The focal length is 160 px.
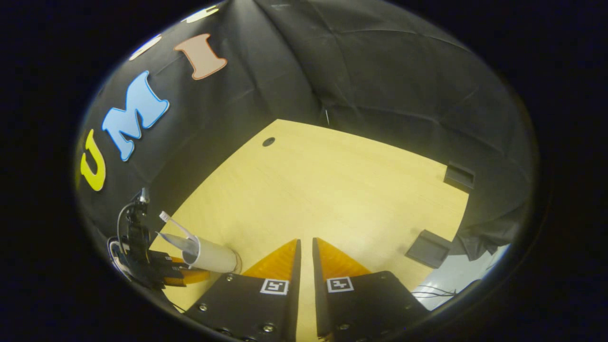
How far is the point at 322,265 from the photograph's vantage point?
0.091 m

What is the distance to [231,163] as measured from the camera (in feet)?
1.863

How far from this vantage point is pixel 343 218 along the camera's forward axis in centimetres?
27.6

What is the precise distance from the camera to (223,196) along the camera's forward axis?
0.445 meters

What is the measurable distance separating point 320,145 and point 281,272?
0.397 meters

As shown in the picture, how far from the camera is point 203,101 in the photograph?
422mm

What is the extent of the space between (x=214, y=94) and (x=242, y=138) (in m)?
0.259

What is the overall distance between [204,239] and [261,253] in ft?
0.409

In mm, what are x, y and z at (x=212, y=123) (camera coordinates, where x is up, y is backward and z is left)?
(230, -497, 366)

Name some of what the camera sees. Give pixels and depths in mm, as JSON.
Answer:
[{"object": "coaster", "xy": [236, 262], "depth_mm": 263}]

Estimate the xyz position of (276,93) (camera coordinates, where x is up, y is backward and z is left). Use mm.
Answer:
(416, -591, 127)

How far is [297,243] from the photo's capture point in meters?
0.129

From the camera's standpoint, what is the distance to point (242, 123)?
1.938 ft

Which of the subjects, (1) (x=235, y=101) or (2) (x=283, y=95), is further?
(2) (x=283, y=95)

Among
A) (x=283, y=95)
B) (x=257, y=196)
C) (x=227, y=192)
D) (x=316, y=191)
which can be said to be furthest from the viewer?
(x=283, y=95)

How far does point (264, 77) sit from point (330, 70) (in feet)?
0.915

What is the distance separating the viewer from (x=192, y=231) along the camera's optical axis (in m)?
0.389

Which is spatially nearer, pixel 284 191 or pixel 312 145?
pixel 284 191
